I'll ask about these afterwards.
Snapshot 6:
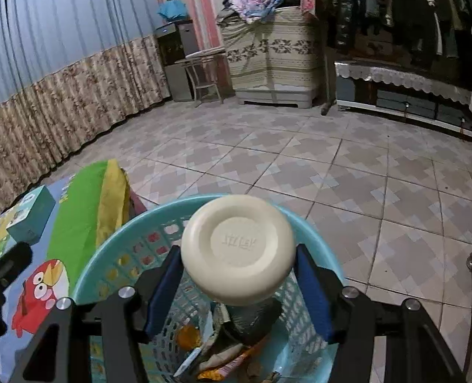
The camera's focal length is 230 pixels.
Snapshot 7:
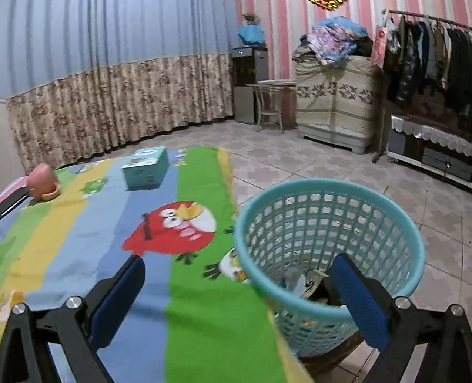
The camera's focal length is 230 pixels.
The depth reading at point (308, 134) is 2.136 meters.
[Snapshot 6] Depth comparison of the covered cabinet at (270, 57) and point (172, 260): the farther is the covered cabinet at (270, 57).
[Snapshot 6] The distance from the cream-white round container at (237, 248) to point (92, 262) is 0.182 meters.
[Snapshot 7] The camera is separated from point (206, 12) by 2.278 meters.
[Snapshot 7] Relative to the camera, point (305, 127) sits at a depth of 2.130 meters.
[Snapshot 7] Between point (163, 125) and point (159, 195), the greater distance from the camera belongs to point (163, 125).
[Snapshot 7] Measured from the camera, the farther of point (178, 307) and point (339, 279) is point (178, 307).
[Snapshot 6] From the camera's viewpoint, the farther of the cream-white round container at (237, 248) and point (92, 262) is point (92, 262).
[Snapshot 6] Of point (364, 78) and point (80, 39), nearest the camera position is point (364, 78).
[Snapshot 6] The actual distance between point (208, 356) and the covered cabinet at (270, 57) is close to 1.904 meters.
